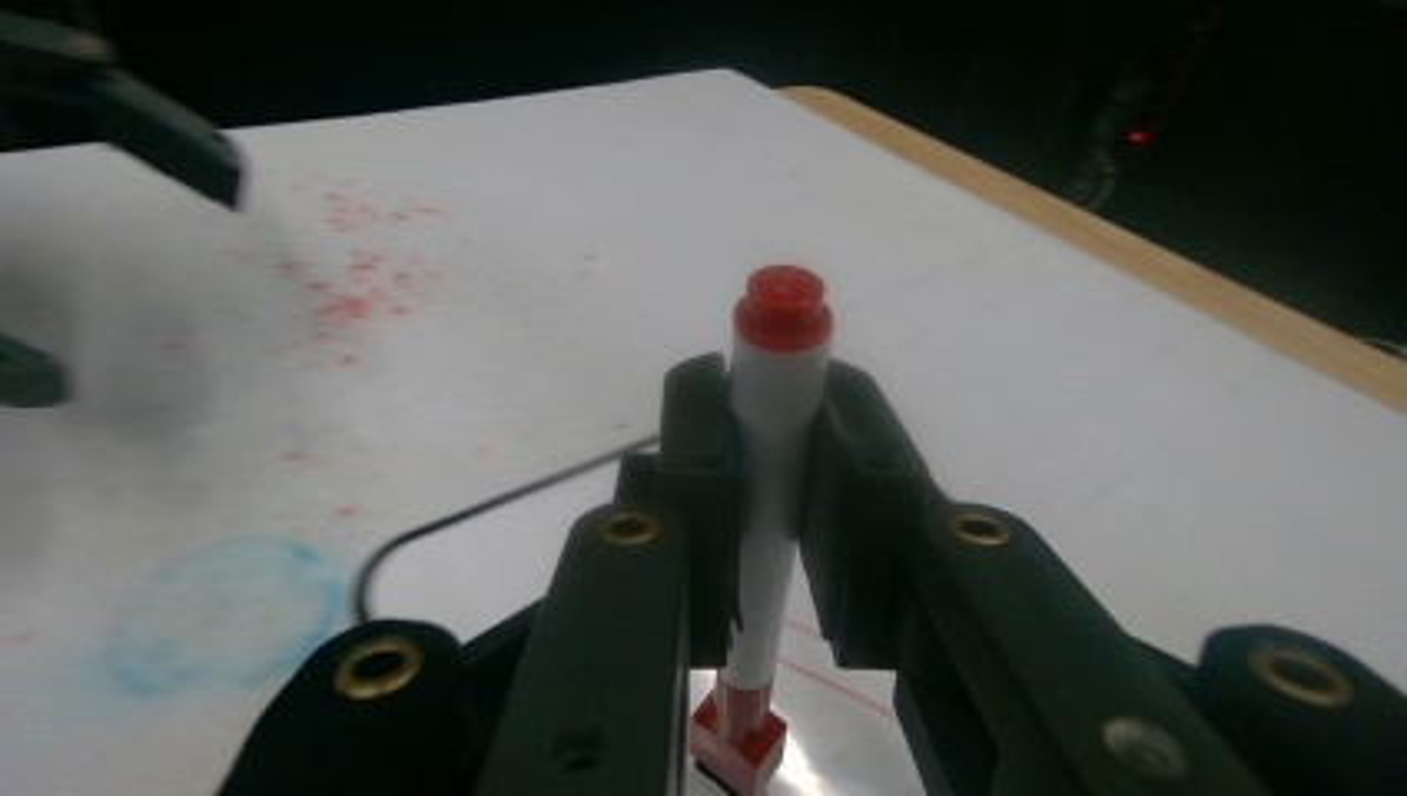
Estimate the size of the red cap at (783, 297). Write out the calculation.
True size: about 1.0 cm
Endpoints: (783, 266), (783, 349)
Size in the image = 349 - 266 = 83 px
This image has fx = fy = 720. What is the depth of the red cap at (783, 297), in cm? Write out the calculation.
Depth = focal length * true size / size in the image = 720 * 1.0 / 83 = 8.7 cm
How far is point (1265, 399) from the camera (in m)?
0.287
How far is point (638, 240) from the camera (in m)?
0.329
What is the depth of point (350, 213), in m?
0.320
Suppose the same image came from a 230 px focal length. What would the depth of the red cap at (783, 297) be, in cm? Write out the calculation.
Depth = focal length * true size / size in the image = 230 * 1.0 / 83 = 2.8 cm
